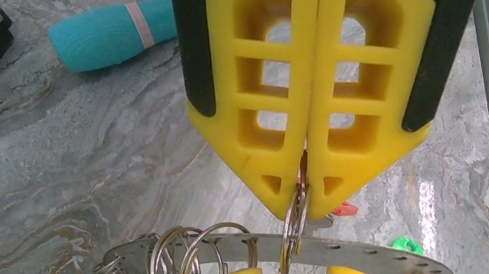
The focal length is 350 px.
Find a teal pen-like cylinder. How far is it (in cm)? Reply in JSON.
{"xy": [99, 38], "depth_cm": 26.6}
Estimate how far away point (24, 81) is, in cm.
29.1
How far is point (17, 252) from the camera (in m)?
0.23
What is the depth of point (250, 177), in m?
0.08
